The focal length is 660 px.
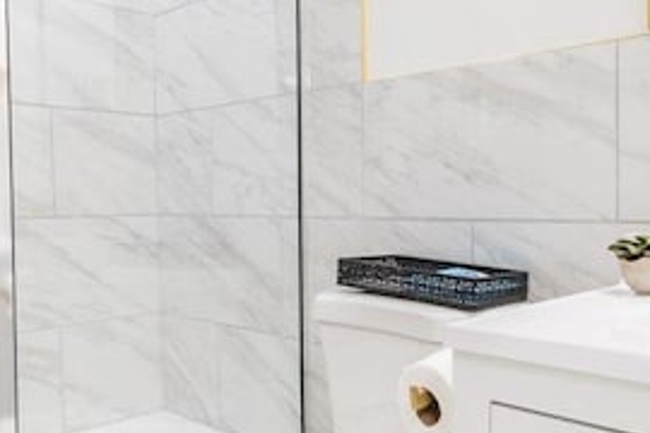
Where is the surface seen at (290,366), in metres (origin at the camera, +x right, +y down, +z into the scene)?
(-0.08, 0.40, 1.78)

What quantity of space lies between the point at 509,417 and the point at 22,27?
61.4 inches

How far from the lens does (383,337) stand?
119 centimetres

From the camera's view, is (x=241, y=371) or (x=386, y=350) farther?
(x=241, y=371)

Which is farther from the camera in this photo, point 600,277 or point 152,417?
point 152,417

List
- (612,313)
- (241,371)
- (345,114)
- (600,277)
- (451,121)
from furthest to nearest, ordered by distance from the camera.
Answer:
(241,371) → (345,114) → (451,121) → (600,277) → (612,313)

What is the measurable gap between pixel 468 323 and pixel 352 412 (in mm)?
609

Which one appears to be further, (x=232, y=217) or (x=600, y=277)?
(x=232, y=217)

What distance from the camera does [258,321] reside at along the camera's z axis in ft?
6.19

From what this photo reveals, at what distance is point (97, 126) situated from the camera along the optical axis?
2.14 m

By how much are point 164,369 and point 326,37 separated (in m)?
1.19

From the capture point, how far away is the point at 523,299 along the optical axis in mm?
1147

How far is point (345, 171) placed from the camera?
157 cm

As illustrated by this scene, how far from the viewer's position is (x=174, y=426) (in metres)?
2.09

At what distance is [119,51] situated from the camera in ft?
7.16

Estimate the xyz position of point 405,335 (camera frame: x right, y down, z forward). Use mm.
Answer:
(148, 209, 1149)

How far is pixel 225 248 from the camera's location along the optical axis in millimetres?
2006

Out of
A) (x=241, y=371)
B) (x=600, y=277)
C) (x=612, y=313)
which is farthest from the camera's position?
(x=241, y=371)

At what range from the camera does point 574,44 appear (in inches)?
43.6

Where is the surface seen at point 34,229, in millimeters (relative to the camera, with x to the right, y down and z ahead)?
(-753, 37, 1947)

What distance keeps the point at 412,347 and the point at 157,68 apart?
4.65 ft

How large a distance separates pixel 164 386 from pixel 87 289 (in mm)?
381

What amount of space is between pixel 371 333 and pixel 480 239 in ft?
0.91
